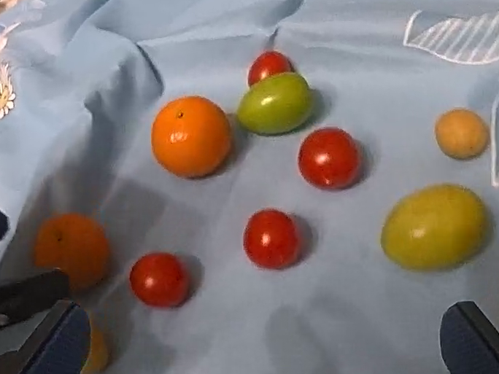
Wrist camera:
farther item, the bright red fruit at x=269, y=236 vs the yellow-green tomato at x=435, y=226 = The bright red fruit
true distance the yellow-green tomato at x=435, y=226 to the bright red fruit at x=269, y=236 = 7 centimeters
